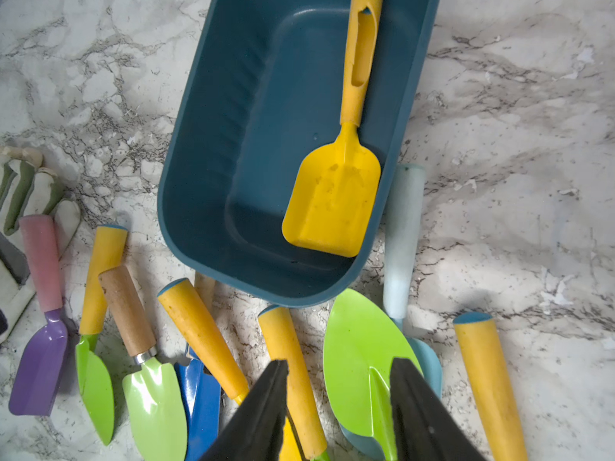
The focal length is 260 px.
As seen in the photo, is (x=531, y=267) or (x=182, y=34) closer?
(x=531, y=267)

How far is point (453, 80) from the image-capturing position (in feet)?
0.645

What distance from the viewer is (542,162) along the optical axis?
170mm

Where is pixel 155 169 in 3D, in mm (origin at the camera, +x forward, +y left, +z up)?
(304, 164, 63)

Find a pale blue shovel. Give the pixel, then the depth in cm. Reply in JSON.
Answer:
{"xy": [403, 239], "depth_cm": 17.2}

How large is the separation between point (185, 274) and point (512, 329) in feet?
0.941

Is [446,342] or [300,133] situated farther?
[300,133]

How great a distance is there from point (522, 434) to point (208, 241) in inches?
9.68

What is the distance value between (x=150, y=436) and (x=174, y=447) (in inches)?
1.16

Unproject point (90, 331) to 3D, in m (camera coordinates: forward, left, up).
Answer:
(0.279, 0.212, -0.093)

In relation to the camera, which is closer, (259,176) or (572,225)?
(572,225)

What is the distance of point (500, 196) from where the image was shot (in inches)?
7.00

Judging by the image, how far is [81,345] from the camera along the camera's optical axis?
0.281 metres

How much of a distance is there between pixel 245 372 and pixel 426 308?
0.167 meters

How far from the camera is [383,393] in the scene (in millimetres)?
183

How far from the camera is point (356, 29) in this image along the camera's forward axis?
7.76 inches

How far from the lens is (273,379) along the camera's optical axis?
0.271 feet

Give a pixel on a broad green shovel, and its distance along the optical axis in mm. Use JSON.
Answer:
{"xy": [360, 340], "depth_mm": 188}

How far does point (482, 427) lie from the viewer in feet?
0.561
